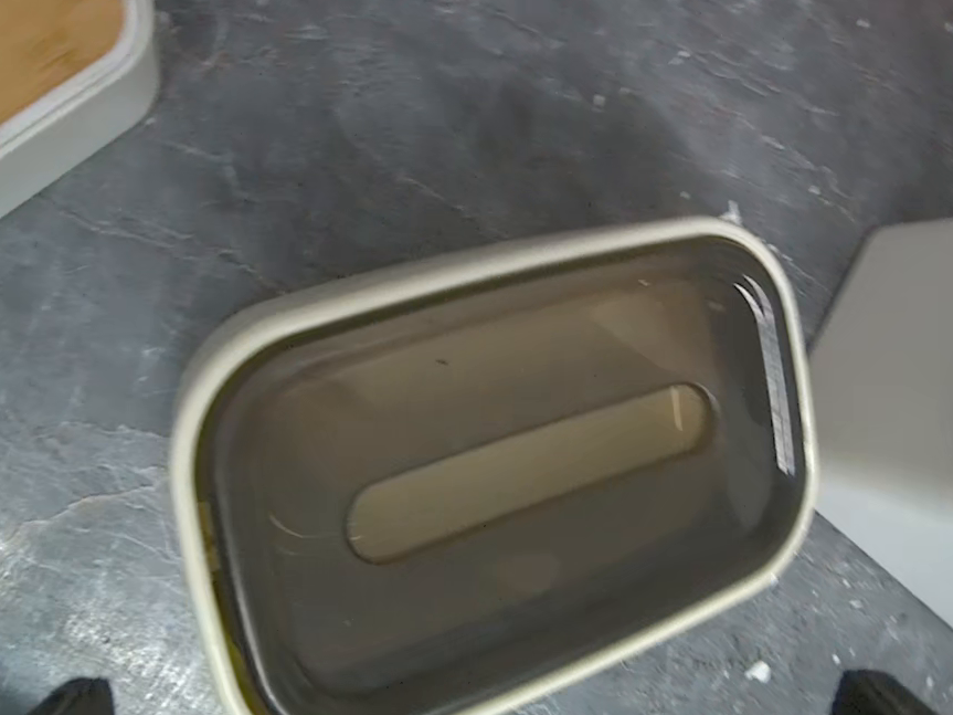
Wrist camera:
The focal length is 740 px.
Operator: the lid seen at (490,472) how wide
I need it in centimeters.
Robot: 11 centimeters
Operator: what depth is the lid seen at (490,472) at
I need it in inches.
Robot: 8 inches
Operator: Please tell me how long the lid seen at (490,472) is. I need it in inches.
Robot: 7 inches
